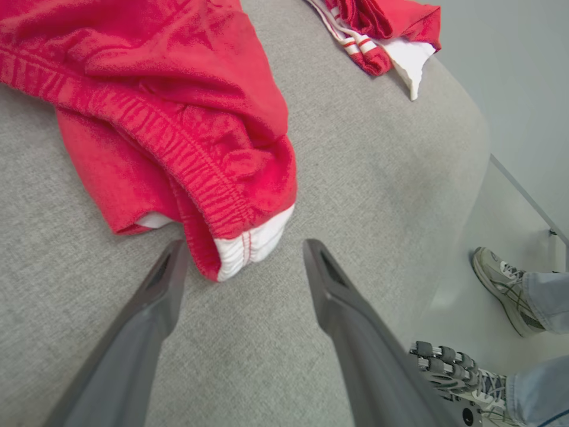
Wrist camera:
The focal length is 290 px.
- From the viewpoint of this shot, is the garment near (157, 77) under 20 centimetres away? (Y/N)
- Y
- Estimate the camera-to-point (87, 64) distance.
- around 10.9 centimetres
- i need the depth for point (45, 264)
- around 10.6 centimetres
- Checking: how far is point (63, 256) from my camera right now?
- around 11.0 centimetres
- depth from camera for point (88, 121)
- around 11.6 centimetres
